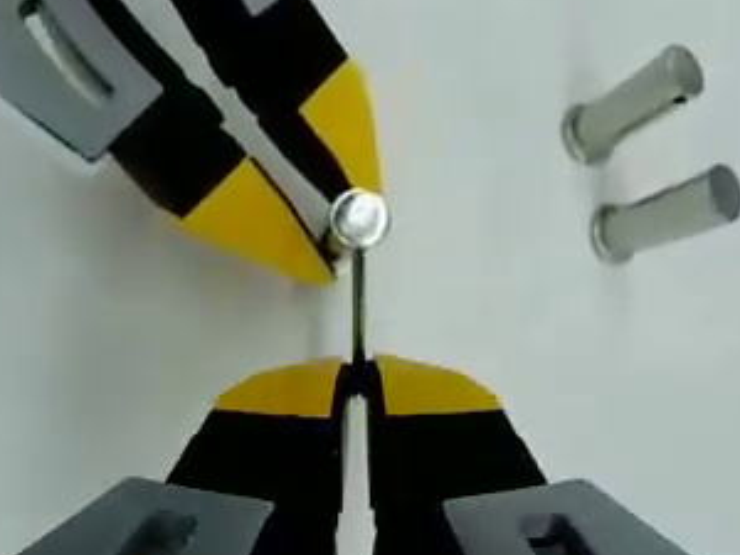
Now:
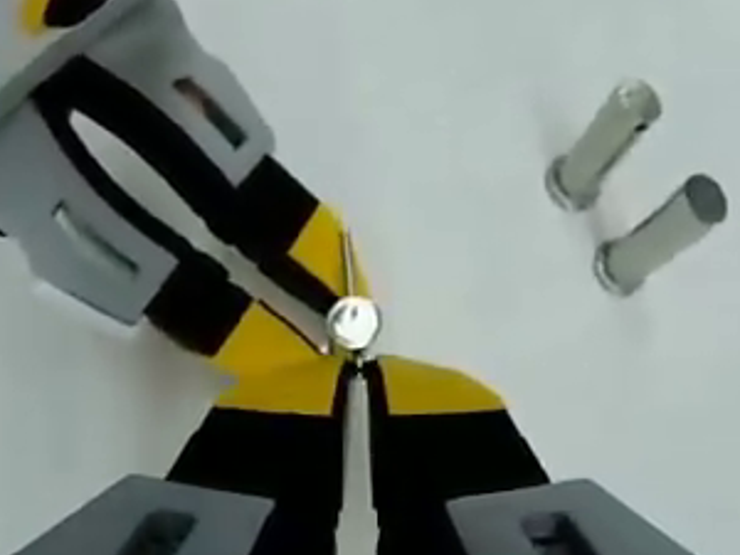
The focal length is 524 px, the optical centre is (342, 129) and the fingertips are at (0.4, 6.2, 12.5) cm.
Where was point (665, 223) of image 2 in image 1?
[675, 204]
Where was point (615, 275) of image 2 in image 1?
[608, 241]
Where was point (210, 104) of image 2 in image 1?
out of view
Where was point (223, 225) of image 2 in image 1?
[227, 62]
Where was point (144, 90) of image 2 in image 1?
out of view
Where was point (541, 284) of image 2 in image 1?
[536, 232]
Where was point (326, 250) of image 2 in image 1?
[345, 116]
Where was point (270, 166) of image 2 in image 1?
[299, 0]
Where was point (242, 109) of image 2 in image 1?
out of view
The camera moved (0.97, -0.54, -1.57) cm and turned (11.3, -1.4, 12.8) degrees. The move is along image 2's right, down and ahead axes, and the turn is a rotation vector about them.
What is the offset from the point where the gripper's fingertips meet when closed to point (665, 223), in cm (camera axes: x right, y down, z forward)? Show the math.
In image 1: (675, 204)
Lens distortion: too large to triangulate
Depth by eye ≈ 15.3 cm
Right of the camera ≈ 11.1 cm
Down from the camera ≈ 3.2 cm
Offset = (right, down, depth) − fingertips = (11.1, 3.2, 15.3) − (0.4, 6.2, 12.5) = (10.7, -3.0, 2.8) cm
Between the fingers? no
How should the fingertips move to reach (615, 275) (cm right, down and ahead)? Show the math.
In image 1: (608, 241)
Lens distortion: large, but it has little effect on this depth
Corrected for the turn = (608, 241) rotated by (-11.3, 1.4, -12.8) degrees = (670, 287)
Parallax in x = 670 − 615 = 55 px
Pixels from centre = 670 − 342 = 328 px
Depth = (focal length × move right − pixels from centre × move ahead) ÷ parallax = (524 × 0.97 − 328 × (-1.57)) ÷ 55 = (508.28 − (-514.96)) ÷ 55 = 1023.24 ÷ 55 = 18.6 cm
Right of the camera ≈ 11.1 cm
Down from the camera ≈ 5.9 cm
Offset = (right, down, depth) − fingertips = (11.1, 5.9, 18.6) − (0.4, 6.2, 12.5) = (10.7, -0.3, 6.1) cm
Between the fingers? no
